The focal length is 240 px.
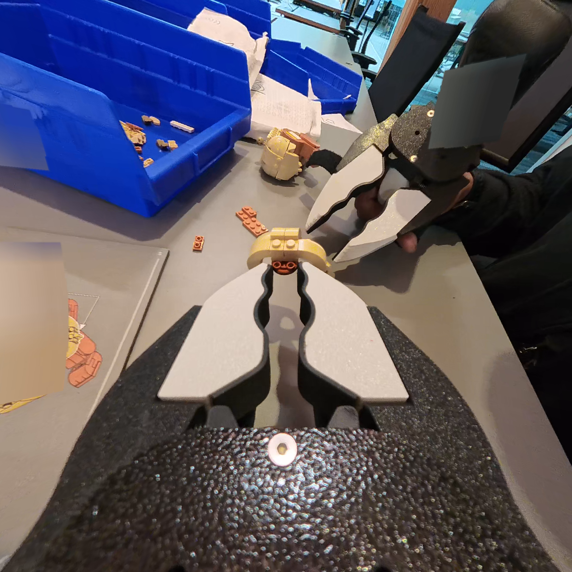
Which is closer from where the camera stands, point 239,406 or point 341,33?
point 239,406

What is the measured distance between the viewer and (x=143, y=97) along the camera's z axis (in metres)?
0.332

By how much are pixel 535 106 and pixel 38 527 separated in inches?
37.41

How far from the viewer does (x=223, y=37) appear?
35.6 centimetres

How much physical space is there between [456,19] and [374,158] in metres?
4.947

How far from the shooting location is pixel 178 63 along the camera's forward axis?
0.968ft

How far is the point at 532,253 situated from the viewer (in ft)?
0.814

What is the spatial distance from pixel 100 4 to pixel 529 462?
60.4 cm

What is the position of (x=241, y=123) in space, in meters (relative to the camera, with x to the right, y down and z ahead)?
(-0.054, -0.199, 0.295)

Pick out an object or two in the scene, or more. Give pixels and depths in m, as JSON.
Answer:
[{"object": "table", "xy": [216, 278], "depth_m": 0.207}, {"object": "tan curved assembly", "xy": [288, 249], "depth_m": 0.131}]

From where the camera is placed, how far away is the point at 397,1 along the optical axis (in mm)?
3735

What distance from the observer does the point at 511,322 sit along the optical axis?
0.801 feet

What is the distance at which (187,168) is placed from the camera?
224 mm

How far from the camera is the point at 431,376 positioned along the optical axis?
0.068 meters

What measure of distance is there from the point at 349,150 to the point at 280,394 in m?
0.209

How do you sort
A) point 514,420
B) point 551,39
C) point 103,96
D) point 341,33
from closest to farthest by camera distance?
point 551,39, point 103,96, point 514,420, point 341,33

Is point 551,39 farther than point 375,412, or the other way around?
point 551,39

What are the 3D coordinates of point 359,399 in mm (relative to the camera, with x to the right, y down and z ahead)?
(19, 29, 62)
